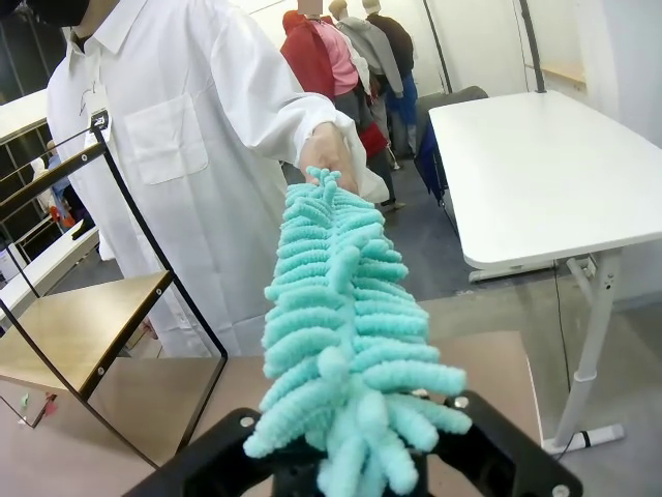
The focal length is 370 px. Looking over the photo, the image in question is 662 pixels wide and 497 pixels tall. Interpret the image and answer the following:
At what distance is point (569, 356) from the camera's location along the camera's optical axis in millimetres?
1157

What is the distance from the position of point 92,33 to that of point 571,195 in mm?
923

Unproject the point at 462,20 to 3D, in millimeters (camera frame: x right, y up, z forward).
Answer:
(1190, 2148, 2734)

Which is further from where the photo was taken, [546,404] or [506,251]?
[546,404]

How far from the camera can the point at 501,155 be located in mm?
821

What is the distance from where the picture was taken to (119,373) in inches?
22.34

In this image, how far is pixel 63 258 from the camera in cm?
154.3

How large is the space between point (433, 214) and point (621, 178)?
1.797 meters

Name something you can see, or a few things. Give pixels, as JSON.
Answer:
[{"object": "duster", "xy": [332, 311]}]

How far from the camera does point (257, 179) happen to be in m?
0.608

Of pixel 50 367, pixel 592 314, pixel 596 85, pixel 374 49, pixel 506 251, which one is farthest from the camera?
pixel 374 49

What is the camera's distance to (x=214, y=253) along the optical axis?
2.064 ft

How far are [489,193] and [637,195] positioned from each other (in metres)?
0.305

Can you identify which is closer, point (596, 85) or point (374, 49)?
point (596, 85)

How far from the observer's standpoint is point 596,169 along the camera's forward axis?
0.636 metres

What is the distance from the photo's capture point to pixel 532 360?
1219 millimetres

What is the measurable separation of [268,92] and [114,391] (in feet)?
1.764

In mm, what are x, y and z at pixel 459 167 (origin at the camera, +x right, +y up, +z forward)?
(307, 217, 835)
